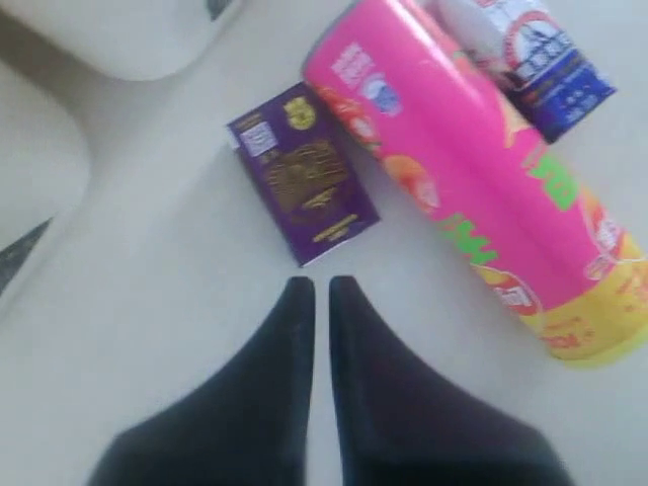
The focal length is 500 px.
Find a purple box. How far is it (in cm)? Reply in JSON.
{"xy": [302, 172], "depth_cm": 26.1}
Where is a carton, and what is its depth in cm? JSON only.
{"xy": [537, 61], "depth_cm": 25.1}
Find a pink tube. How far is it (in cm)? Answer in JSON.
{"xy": [476, 172], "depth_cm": 23.3}
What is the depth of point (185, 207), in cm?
29.0
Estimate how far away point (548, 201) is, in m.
0.232
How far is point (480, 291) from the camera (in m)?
0.293
